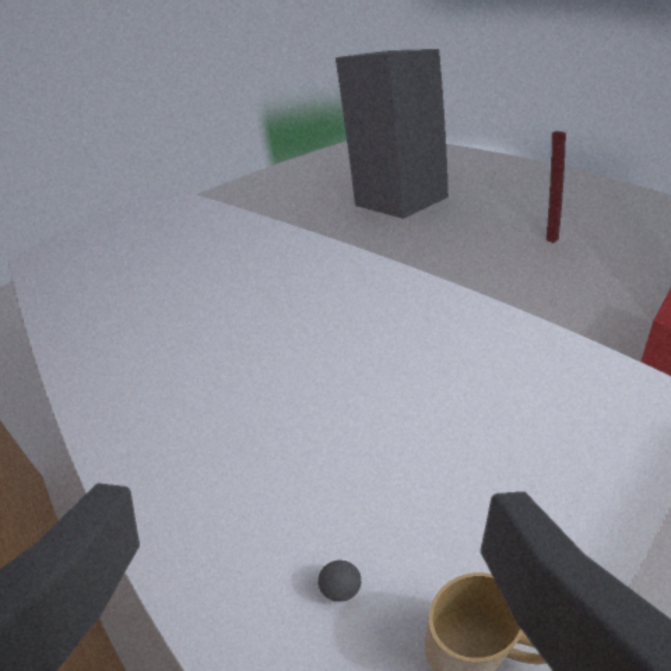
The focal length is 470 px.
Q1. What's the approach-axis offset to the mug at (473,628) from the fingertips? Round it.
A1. Roughly 7 inches.

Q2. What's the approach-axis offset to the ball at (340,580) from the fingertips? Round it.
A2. Roughly 9 inches.

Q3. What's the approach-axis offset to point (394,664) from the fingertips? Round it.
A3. Roughly 7 inches.

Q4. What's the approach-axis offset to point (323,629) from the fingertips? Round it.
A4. Roughly 8 inches.

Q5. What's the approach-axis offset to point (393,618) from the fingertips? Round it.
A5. Roughly 9 inches.

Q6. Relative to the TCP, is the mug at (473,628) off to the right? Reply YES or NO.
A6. YES

